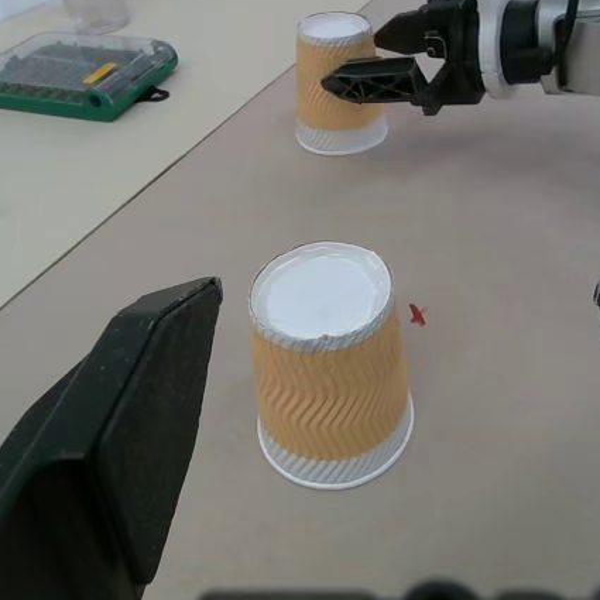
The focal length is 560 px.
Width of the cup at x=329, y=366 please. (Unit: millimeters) Width-wise, the cup at x=329, y=366 comes in at 57 mm.
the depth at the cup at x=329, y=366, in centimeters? The distance between the lens and the cup at x=329, y=366 is 18.6 cm.
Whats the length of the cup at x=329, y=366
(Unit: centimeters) Measured along its longest side, the cup at x=329, y=366 is about 10.1 cm.
